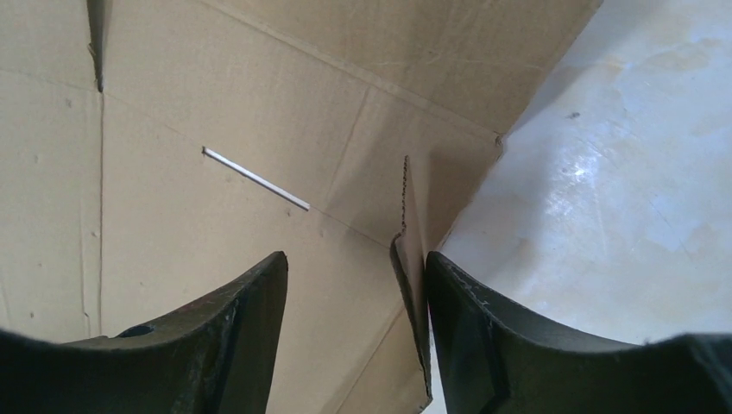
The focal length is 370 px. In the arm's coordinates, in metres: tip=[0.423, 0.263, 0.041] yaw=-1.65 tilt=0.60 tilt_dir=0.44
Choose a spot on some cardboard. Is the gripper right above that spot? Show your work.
Cardboard: pixel (230, 81)
Spot straight below the gripper: (371, 240)
Gap right in the picture ~ -0.063 m
Gap up in the picture ~ 0.066 m
Picture right, in the arm's axes = (cos(yaw), sin(yaw)) = (cos(-1.65), sin(-1.65)) = (-0.079, -0.997)
Picture up, in the arm's axes = (-sin(yaw), cos(yaw)) = (0.997, -0.079)
Move = gap right * picture right + gap up * picture up = -0.063 * (-0.079, -0.997) + 0.066 * (0.997, -0.079) = (0.071, 0.058) m
Target = tip + move = (0.423, 0.263) + (0.071, 0.058) = (0.494, 0.321) m
Length of the move = sqrt(0.071**2 + 0.058**2) = 0.092 m
Lined up (within 0.02 m)? 0.092 >= 0.02, so no
